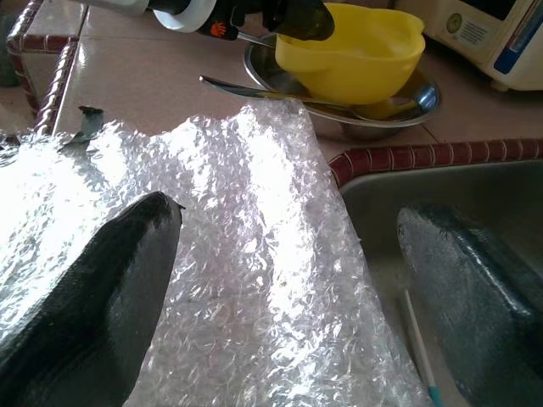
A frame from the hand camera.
pixel (282, 134) range from camera (cm): 20
distance camera to pixel (371, 373) (cm): 11
pixel (483, 236) distance to camera (cm): 7
pixel (489, 75) camera depth (cm): 34
pixel (361, 302) z distance from camera (cm): 12
farther target (pixel (60, 16), pixel (409, 105)): pixel (60, 16)
